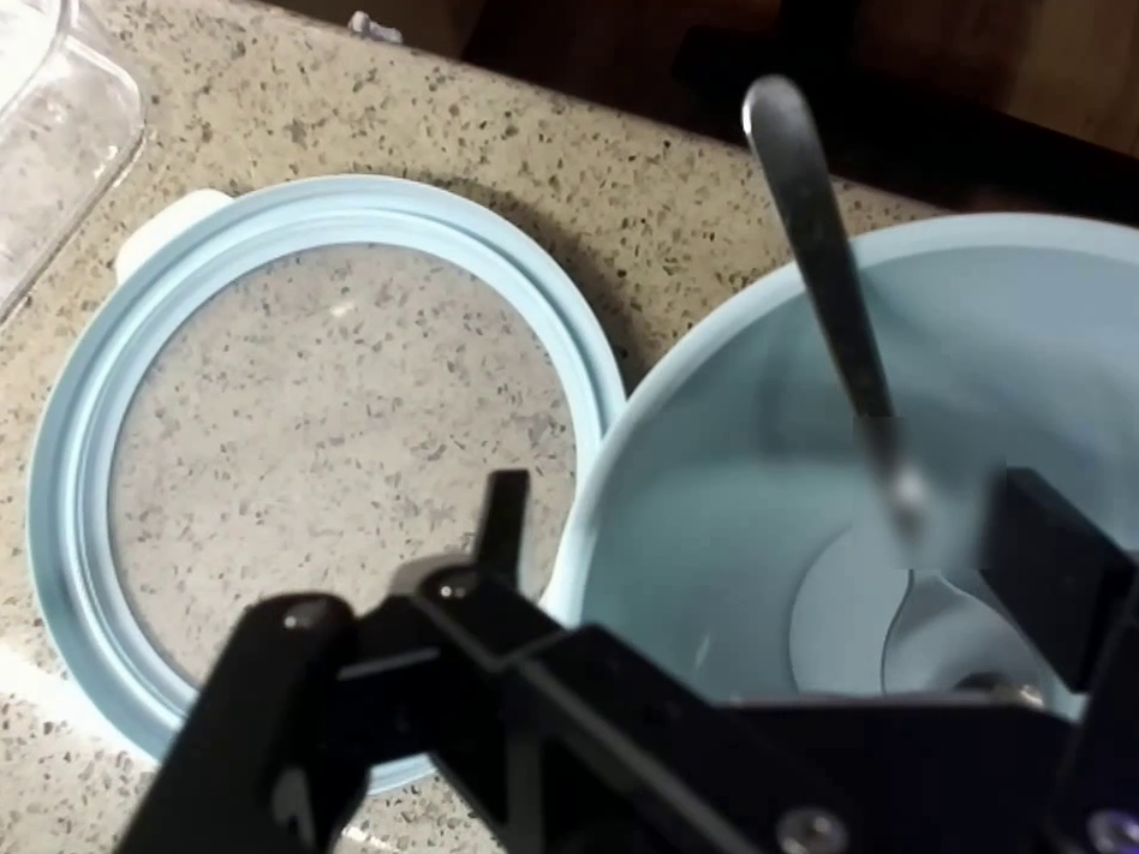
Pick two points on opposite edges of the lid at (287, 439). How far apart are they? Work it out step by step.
Actual size ≈ 18.4 cm
Opposite edges: (30, 550), (587, 310)
Apparent size = √((587 - 30)² + (550 - 310)²) = 607 px
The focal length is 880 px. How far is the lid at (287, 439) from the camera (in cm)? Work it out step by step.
Depth = focal length · actual size / apparent size = 880 · 18.4 / 607 = 26.7 cm
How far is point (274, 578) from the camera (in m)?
0.269
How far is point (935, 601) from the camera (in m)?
0.246
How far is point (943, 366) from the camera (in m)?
0.220
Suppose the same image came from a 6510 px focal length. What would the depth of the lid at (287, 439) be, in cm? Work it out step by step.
Depth = focal length · actual size / apparent size = 6510 · 18.4 / 607 = 197.3 cm
